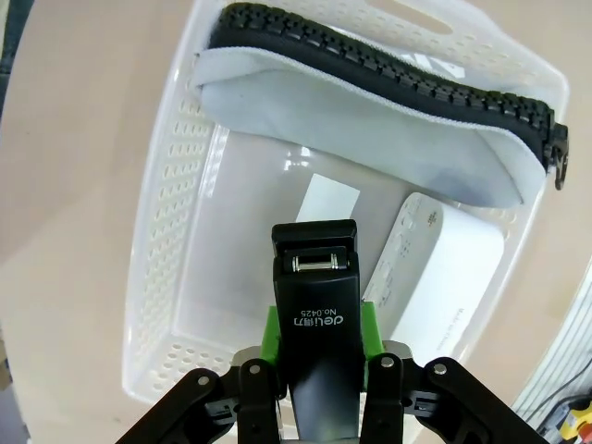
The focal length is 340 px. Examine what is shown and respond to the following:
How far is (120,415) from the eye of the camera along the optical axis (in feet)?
0.960

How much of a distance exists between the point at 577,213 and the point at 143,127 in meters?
0.384

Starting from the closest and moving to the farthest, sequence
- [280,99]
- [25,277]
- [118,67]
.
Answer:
[280,99], [118,67], [25,277]

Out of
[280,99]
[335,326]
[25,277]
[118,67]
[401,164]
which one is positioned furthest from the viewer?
[25,277]

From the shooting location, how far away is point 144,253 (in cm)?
17.5

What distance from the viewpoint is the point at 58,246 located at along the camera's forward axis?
24.6cm

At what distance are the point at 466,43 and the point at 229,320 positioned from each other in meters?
0.258

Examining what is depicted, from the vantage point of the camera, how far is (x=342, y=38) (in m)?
0.120

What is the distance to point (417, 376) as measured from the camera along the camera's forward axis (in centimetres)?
9.5

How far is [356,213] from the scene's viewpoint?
9.32 inches

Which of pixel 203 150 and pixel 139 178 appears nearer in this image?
pixel 203 150

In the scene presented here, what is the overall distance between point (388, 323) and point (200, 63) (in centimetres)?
17.5

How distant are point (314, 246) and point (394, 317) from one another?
10.1 centimetres

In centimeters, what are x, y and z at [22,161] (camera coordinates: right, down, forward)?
(-24.6, -5.9, 22.6)

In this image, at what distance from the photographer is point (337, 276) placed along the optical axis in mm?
105

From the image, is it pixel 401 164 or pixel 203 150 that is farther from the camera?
pixel 203 150

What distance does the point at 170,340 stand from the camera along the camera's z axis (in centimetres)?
24.9

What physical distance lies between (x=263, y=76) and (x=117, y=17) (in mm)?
165

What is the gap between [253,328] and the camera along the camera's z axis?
26.0 centimetres

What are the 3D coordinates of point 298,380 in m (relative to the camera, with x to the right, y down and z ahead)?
(0.001, 0.055, 0.111)

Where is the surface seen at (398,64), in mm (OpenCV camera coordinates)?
(42, -68, 124)

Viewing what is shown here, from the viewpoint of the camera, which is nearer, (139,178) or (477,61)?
(477,61)

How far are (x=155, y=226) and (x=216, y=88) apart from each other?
8.2 centimetres
